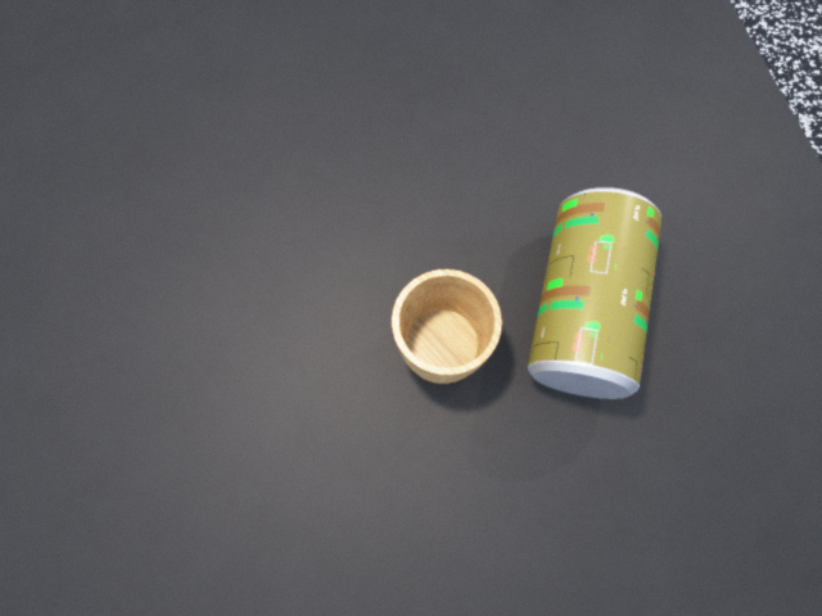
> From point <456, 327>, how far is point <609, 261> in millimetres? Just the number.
108
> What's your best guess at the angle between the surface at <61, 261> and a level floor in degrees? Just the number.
0
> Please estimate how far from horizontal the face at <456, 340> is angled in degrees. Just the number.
0
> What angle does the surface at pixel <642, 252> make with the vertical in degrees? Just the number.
58
